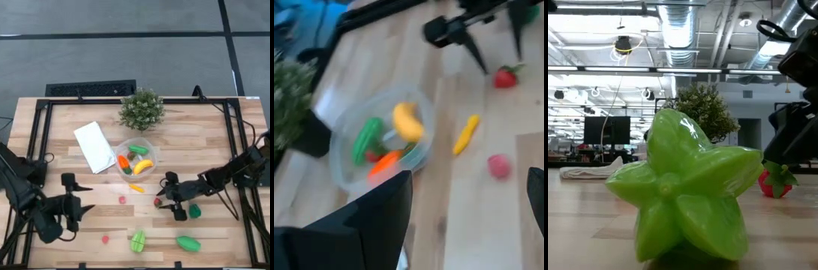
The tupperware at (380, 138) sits 321 mm from the gripper's fingertips.
